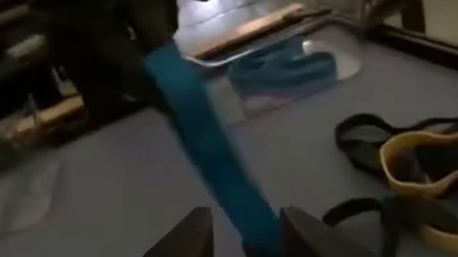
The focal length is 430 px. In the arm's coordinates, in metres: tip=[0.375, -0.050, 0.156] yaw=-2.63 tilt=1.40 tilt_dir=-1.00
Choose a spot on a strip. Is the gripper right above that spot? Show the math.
Strip: at (179, 97)
Going straight down, the gripper lands: below the image
Error right in the image ≈ -0.026 m
Error up in the image ≈ 0.093 m
Image right, in the arm's axes = (cos(yaw), sin(yaw)) = (cos(-2.63), sin(-2.63)) = (-0.872, -0.490)
Image up, in the arm's axes = (-sin(yaw), cos(yaw)) = (0.490, -0.872)
Move = error right × image right + error up × image up = -0.026 × (-0.872, -0.490) + 0.093 × (0.490, -0.872) = (0.068, -0.068) m
Goal = tip + move = (0.375, -0.050) + (0.068, -0.068) = (0.443, -0.118) m
Length of the move = √(0.068² + (-0.068)²) = 0.096 m
Lined up (within 0.02 m)? 0.096 ≥ 0.02, so no
